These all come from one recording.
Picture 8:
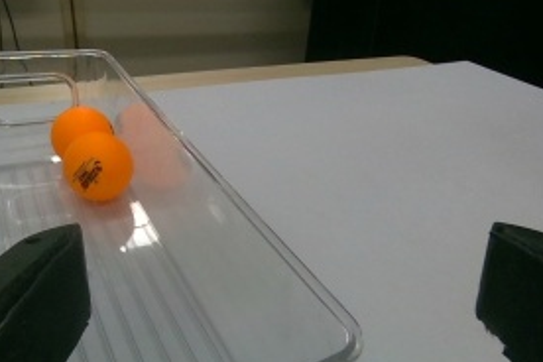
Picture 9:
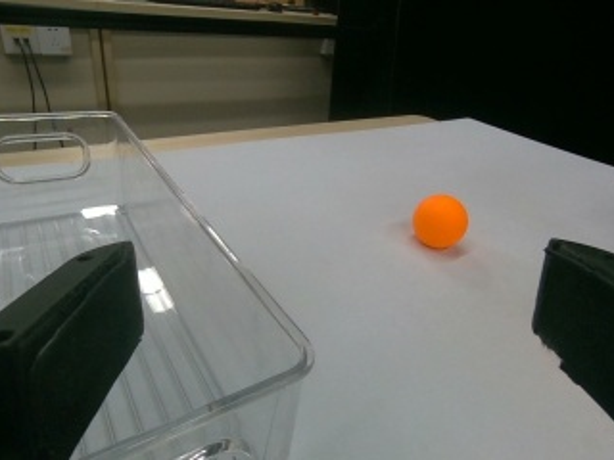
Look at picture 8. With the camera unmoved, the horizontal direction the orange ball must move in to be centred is right.
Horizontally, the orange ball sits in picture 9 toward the right.
